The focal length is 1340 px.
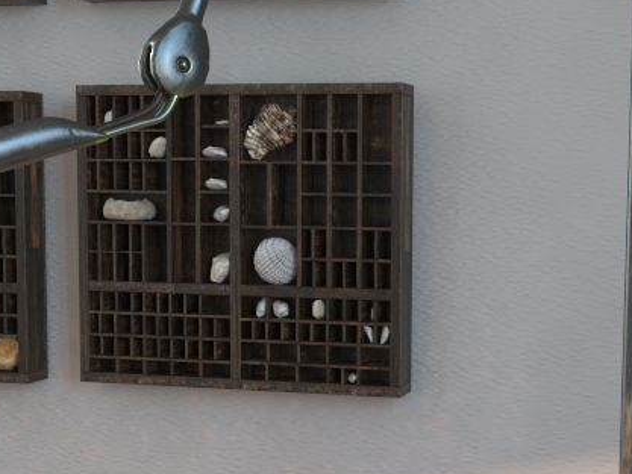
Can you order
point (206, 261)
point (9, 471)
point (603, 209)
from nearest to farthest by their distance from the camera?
point (603, 209), point (206, 261), point (9, 471)

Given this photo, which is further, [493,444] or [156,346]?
[156,346]

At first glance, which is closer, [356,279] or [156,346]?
[356,279]

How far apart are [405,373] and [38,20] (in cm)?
75

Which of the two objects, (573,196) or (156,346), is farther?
(156,346)

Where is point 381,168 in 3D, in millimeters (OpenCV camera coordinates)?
(89, -91, 1816)

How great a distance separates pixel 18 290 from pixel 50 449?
24cm

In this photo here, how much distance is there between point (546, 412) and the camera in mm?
1761

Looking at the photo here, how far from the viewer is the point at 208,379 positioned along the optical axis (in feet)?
6.08

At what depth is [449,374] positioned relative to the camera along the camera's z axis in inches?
71.0

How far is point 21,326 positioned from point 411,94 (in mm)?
646

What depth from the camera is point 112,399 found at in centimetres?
196

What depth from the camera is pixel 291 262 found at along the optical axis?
1819 mm

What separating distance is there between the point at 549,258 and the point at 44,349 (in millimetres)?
749

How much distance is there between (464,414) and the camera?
1.80 meters

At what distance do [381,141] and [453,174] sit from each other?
0.11 m

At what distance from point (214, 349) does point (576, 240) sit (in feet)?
1.69

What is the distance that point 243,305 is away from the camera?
6.06ft

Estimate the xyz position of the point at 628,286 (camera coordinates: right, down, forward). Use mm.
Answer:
(226, 36, 959)

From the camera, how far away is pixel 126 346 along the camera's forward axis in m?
1.92

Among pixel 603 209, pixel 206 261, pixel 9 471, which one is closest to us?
pixel 603 209

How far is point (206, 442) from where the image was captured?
1915 millimetres

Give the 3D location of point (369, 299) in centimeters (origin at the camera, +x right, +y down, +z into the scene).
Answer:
(7, 8, 177)
